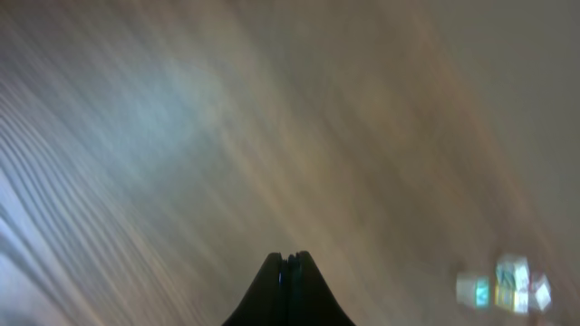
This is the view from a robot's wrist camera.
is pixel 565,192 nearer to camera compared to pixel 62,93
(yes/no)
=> no
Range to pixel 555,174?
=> about 54.7 centimetres
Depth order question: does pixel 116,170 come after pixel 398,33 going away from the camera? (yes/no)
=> no
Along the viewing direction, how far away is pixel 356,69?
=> about 41.0 centimetres
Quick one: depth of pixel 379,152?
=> about 41.1 centimetres
